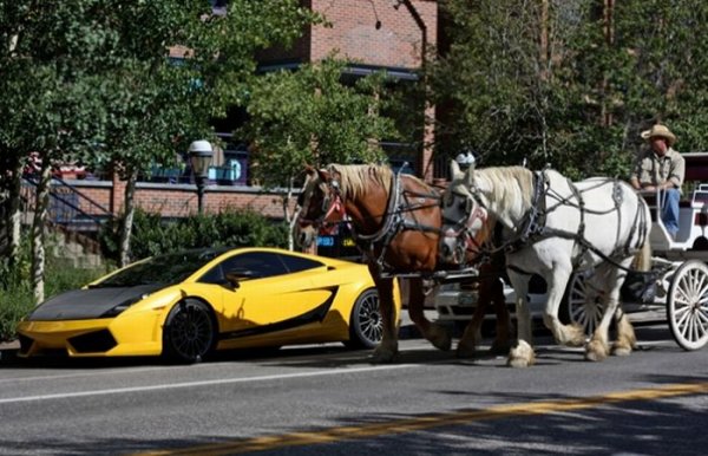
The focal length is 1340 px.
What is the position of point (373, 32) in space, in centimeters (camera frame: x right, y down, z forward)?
(48, -484, 3316)

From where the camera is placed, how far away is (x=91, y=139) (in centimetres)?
1823

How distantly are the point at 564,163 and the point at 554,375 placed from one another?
50.3 ft

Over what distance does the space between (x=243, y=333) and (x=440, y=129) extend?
15.2 m

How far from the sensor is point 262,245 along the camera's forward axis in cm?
2722

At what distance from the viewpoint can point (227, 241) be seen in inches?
1062

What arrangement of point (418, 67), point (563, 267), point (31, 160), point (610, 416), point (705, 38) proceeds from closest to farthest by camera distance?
1. point (610, 416)
2. point (563, 267)
3. point (31, 160)
4. point (705, 38)
5. point (418, 67)

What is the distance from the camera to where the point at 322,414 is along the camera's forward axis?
10.6 meters

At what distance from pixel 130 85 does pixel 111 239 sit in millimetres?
8833

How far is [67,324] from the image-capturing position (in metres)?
15.5

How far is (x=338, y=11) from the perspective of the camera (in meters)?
32.5

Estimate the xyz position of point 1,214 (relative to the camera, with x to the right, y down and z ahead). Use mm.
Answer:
(-6583, -254, 25000)

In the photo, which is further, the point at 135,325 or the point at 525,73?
the point at 525,73

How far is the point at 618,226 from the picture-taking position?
14656 mm

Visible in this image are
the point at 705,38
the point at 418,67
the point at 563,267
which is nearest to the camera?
the point at 563,267

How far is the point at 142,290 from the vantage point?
15891mm

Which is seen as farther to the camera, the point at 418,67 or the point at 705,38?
the point at 418,67

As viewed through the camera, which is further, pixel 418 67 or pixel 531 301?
pixel 418 67

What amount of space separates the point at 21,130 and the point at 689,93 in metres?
14.6

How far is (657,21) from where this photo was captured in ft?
89.4

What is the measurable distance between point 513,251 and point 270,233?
1392cm

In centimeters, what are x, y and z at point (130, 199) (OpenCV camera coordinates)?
(-390, -50, 2334)

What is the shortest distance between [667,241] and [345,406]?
20.9 feet
